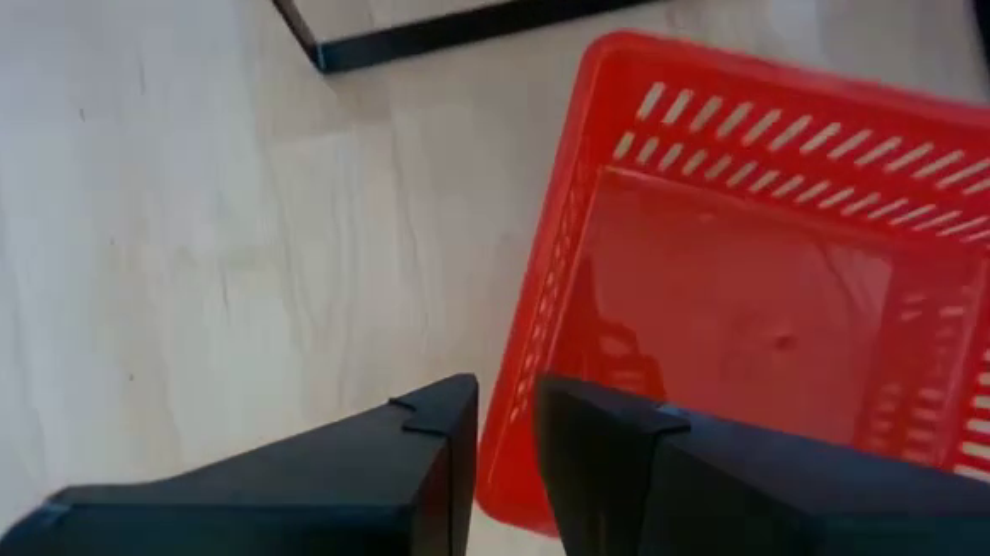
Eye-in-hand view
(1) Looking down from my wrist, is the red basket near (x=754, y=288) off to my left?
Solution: No.
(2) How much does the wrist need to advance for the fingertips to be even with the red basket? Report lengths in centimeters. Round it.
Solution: 7 cm.
